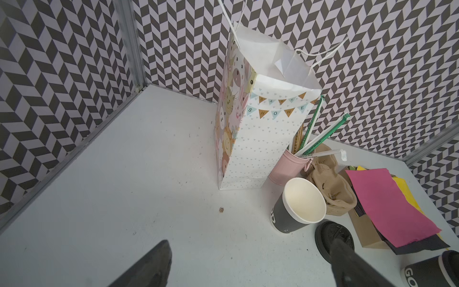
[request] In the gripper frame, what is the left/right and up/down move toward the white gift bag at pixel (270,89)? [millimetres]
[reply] To line the gripper up with the white gift bag at pixel (270,89) in its own frame, it should move 36 millimetres right and 67 millimetres up.
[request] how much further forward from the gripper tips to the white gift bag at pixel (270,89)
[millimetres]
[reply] The remaining forward travel before the fingers are even with the white gift bag at pixel (270,89) is 171 millimetres.
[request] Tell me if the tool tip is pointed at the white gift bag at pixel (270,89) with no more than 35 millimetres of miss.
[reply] no
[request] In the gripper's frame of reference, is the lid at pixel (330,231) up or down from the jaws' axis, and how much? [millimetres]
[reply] The TCP, moving up or down in the tool frame to center on the lid at pixel (330,231), needs to go 233 millimetres down.
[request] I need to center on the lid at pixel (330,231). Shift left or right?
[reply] Compared with the jaws, the lid at pixel (330,231) is off to the right.
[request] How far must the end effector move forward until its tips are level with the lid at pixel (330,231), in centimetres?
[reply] The fingertips would draw level with the lid at pixel (330,231) after a forward move of 20.5 centimetres.
